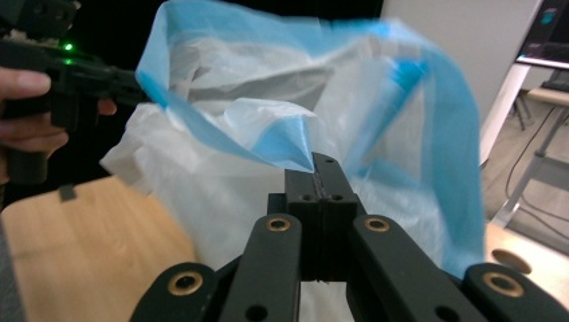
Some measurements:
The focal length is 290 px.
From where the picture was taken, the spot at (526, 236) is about 153 centimetres away.
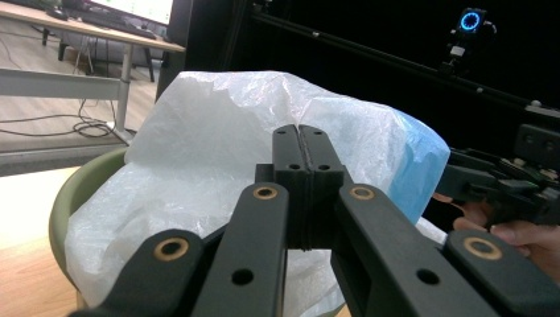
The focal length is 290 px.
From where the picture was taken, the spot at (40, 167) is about 147 centimetres away.
